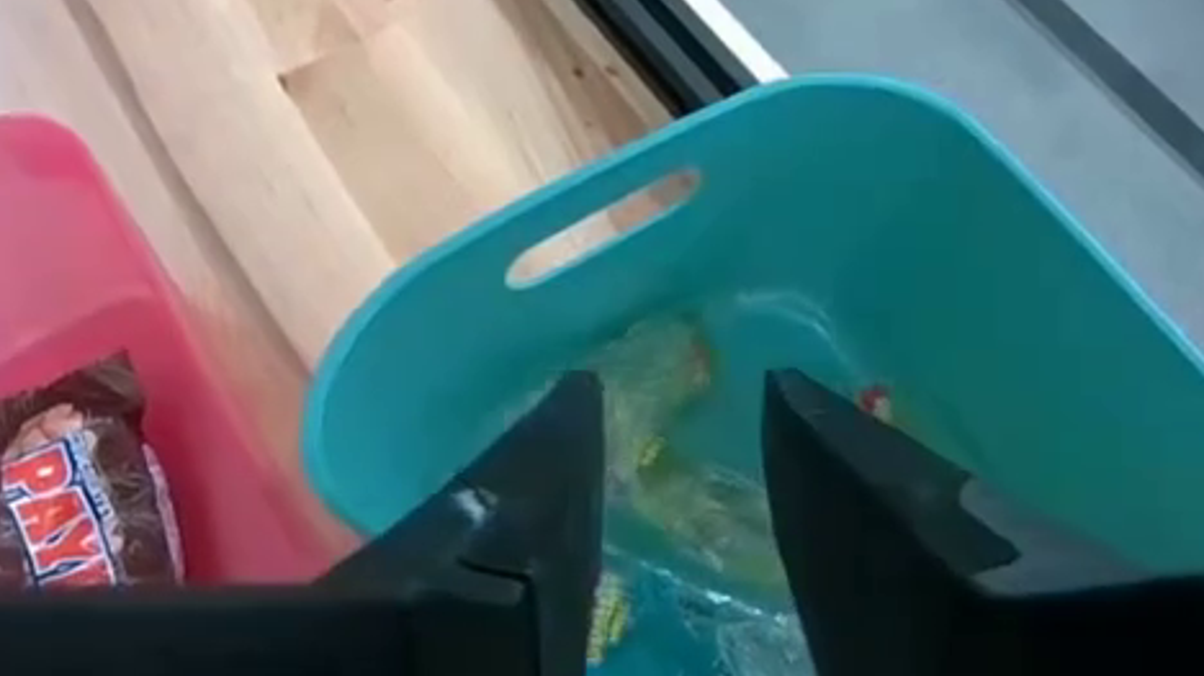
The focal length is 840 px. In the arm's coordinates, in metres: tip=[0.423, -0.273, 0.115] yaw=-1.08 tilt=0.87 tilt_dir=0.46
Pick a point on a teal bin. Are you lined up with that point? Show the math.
Teal bin: pixel (870, 255)
Going straight down, the gripper lands at: (648, 565)
Gap right in the image ≈ 0.054 m
Gap up in the image ≈ 0.070 m
Image right, in the arm's axes = (cos(yaw), sin(yaw)) = (cos(-1.08), sin(-1.08)) = (0.471, -0.882)
Image up, in the arm's axes = (-sin(yaw), cos(yaw)) = (0.882, 0.471)
Move = gap right × image right + gap up × image up = 0.054 × (0.471, -0.882) + 0.070 × (0.882, 0.471) = (0.087, -0.015) m
Goal = tip + move = (0.423, -0.273) + (0.087, -0.015) = (0.510, -0.288) m
Length of the move = √(0.087² + (-0.015)²) = 0.088 m
Lined up (within 0.02 m)? 0.088 ≥ 0.02, so no
